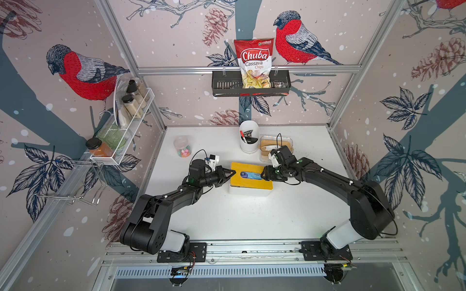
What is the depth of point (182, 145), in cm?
100.9
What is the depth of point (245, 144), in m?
1.008
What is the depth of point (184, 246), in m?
0.654
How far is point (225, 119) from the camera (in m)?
1.254
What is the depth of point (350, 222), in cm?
49.1
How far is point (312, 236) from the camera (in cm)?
79.5
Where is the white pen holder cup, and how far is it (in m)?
(249, 130), 1.054 m
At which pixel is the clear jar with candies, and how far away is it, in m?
(183, 145), 1.006 m
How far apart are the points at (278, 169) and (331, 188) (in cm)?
25.9
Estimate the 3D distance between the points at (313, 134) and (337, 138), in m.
0.169
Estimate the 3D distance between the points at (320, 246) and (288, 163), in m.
0.342
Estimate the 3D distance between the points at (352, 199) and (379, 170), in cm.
57.8
